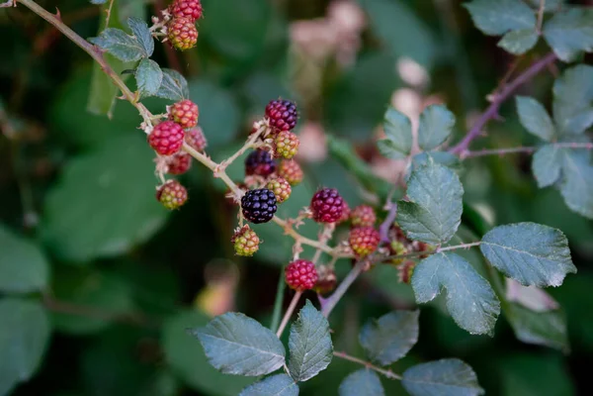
What is the depth value of the serrated leaf at (240, 346)?
A: 629 mm B: 320 mm C: 881 mm D: 449 mm
B: 320 mm

Who's farther from the camera here, the green leaf at (104, 202) or the blackberry at (259, 205)?
A: the blackberry B: the green leaf
B: the green leaf

How far away from the viewer does the point at (572, 311) sit?
A: 564 mm B: 369 mm C: 241 mm
A: 564 mm

